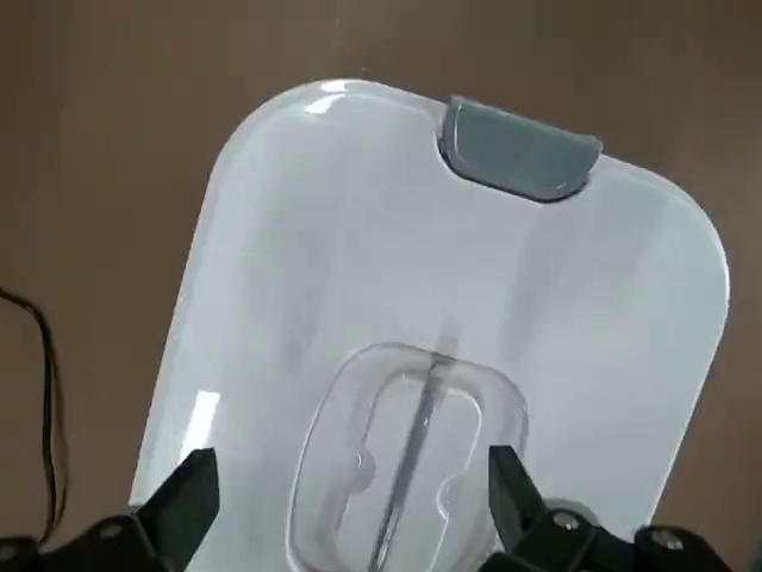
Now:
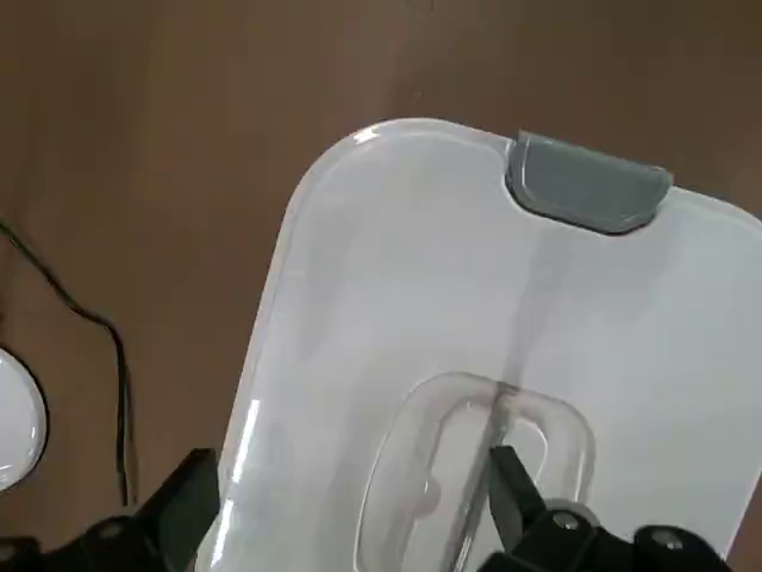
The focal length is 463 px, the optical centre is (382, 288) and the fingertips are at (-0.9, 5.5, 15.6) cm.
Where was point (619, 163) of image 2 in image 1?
[547, 129]
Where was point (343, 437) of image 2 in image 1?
[273, 413]
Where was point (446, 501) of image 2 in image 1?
[381, 474]
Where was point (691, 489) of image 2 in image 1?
[620, 457]
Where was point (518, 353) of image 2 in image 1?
[451, 323]
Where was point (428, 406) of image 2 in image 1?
[362, 378]
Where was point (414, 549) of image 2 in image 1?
[349, 525]
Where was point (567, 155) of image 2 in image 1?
[499, 120]
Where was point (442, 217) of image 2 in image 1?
[375, 182]
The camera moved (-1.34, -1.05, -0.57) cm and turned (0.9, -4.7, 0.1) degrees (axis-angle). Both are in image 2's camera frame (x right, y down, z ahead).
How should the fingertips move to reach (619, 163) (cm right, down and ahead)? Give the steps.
In image 1: (547, 129)
Lens distortion: small
With the camera's turn undone = (547, 129) rotated by (-0.9, 4.7, -0.1) degrees = (590, 132)
Disparity in y = 132 − 163 = -31 px
Pixels from centre = 132 − 288 = -156 px
Depth = (focal length × move down − pixels from centre × move ahead) / disparity = (463 × (-1.05) − (-156) × (-0.57)) / (-31) = (-486.15 − 88.92) / (-31) = -575.07 / (-31) = 18.6 cm
Right of the camera = (x − centre x) × depth / focal length = (619 − 382) × 18.6 / 463 = 9.5 cm
Down from the camera = (y − centre y) × depth / focal length = (163 − 288) × 18.6 / 463 = -5.0 cm
From the fingertips = (right, down, depth) − fingertips = (9.5, -5.0, 18.6) − (-0.9, 5.5, 15.6) = (10.4, -10.5, 3.0) cm
Is that point where the fingertips would close? no
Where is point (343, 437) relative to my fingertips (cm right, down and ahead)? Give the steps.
In image 1: (273, 413)
Lens distortion: small
With the camera's turn undone = (273, 413) rotated by (-0.9, 4.7, -0.1) degrees = (312, 419)
Disparity in x = 312 − 343 = -31 px
Pixels from centre = 312 − 382 = -70 px
Depth = (focal length × move right − pixels from centre × move ahead) / disparity = (463 × (-1.34) − (-70) × (-0.57)) / (-31) = (-620.42 − 39.9) / (-31) = -660.32 / (-31) = 21.3 cm
Right of the camera = (x − centre x) × depth / focal length = (343 − 382) × 21.3 / 463 = -1.8 cm
Down from the camera = (y − centre y) × depth / focal length = (437 − 288) × 21.3 / 463 = 6.9 cm
From the fingertips = (right, down, depth) − fingertips = (-1.8, 6.9, 21.3) − (-0.9, 5.5, 15.6) = (-0.9, 1.4, 5.7) cm
Is that point where the fingertips would close? no
